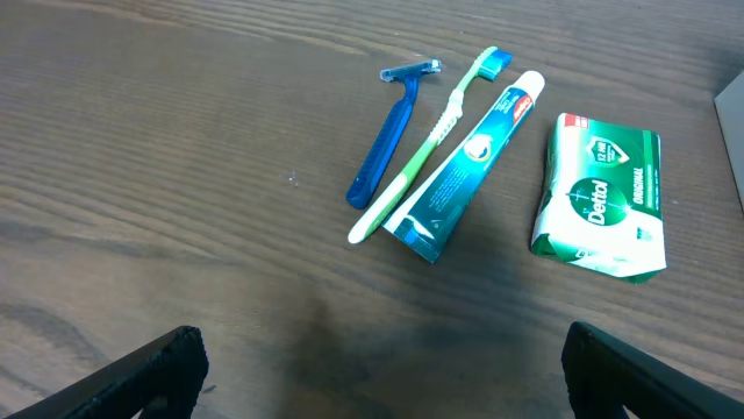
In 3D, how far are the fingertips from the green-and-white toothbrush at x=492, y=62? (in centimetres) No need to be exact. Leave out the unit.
24

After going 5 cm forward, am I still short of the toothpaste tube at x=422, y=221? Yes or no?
Yes

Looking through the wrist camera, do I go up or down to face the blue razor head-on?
up

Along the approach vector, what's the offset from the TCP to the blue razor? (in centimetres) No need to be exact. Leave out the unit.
21

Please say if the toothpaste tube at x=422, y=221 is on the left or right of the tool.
right

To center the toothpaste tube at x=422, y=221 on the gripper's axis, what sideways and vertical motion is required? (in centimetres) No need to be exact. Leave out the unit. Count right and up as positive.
[3, -2]

